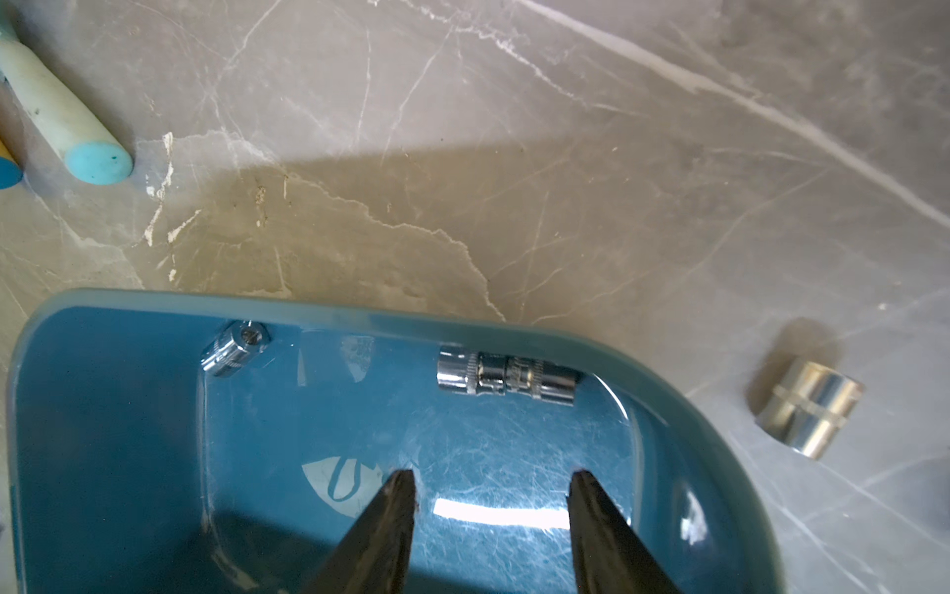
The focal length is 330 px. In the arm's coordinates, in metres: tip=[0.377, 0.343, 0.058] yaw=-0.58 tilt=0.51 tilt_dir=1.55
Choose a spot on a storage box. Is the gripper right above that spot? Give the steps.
Storage box: at (103, 411)
Where the gripper would land: (514, 424)
Error right in the picture ≈ -0.168 m
Error up in the picture ≈ 0.003 m
Picture right, in the arm's axes = (cos(yaw), sin(yaw)) = (cos(-0.58), sin(-0.58)) = (0.836, -0.548)
Picture up, in the arm's axes = (-sin(yaw), cos(yaw)) = (0.548, 0.836)
Move = error right × picture right + error up × picture up = -0.168 × (0.836, -0.548) + 0.003 × (0.548, 0.836) = (-0.139, 0.095) m
Goal = tip + move = (0.377, 0.343) + (-0.139, 0.095) = (0.238, 0.438) m
Distance to move = √((-0.139)² + 0.095²) = 0.168 m
Lined up (within 0.02 m)? 0.168 ≥ 0.02, so no
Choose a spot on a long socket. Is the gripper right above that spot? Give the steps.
Long socket: at (506, 378)
Where the gripper would land: (514, 424)
Error right in the picture ≈ 0.000 m
Error up in the picture ≈ 0.022 m
Picture right, in the arm's axes = (cos(yaw), sin(yaw)) = (cos(-0.58), sin(-0.58)) = (0.836, -0.548)
Picture up, in the arm's axes = (-sin(yaw), cos(yaw)) = (0.548, 0.836)
Move = error right × picture right + error up × picture up = 0.000 × (0.836, -0.548) + 0.022 × (0.548, 0.836) = (0.012, 0.018) m
Goal = tip + move = (0.377, 0.343) + (0.012, 0.018) = (0.389, 0.361) m
Distance to move = √(0.012² + 0.018²) = 0.022 m
Lined up (within 0.02 m)? 0.022 ≥ 0.02, so no
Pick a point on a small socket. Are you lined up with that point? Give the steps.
Small socket: at (234, 347)
Where the gripper would land: (514, 424)
Error right in the picture ≈ -0.129 m
Error up in the picture ≈ 0.025 m
Picture right, in the arm's axes = (cos(yaw), sin(yaw)) = (cos(-0.58), sin(-0.58)) = (0.836, -0.548)
Picture up, in the arm's axes = (-sin(yaw), cos(yaw)) = (0.548, 0.836)
Move = error right × picture right + error up × picture up = -0.129 × (0.836, -0.548) + 0.025 × (0.548, 0.836) = (-0.094, 0.092) m
Goal = tip + move = (0.377, 0.343) + (-0.094, 0.092) = (0.283, 0.435) m
Distance to move = √((-0.094)² + 0.092²) = 0.132 m
Lined up (within 0.02 m)? 0.132 ≥ 0.02, so no
